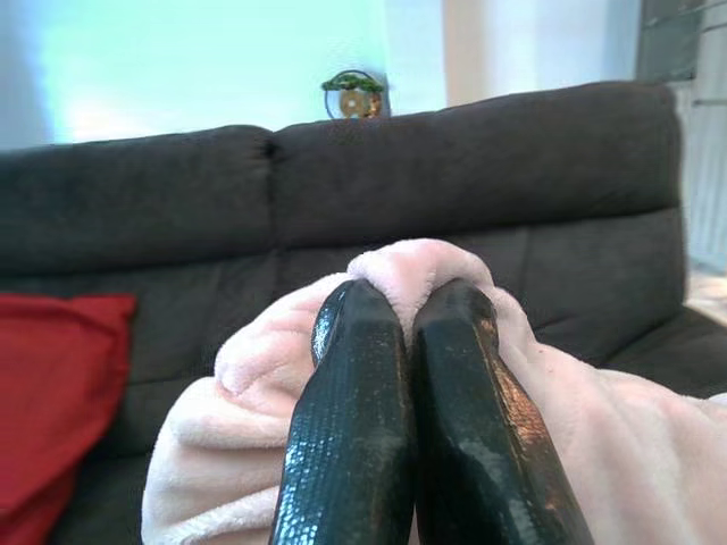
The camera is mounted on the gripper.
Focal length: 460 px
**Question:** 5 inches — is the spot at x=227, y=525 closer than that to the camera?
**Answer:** yes

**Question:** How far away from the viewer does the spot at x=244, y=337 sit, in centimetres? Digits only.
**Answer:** 11.1

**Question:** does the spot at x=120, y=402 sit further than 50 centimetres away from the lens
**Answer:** yes

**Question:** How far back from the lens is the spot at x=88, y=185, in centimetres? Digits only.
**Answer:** 77.8

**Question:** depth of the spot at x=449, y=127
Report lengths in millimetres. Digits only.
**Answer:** 750

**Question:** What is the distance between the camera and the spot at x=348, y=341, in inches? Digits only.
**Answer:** 2.6

